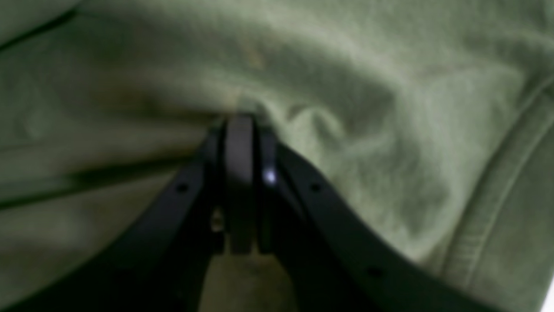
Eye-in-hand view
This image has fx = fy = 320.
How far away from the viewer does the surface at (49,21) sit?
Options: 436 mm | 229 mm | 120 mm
120 mm

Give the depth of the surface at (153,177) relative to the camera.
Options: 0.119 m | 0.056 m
0.119 m

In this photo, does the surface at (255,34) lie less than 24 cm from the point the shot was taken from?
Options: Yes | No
Yes

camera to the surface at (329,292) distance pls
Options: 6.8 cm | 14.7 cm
6.8 cm

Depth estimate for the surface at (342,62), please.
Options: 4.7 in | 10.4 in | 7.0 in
4.7 in

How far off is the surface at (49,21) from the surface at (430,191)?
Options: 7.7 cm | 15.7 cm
15.7 cm

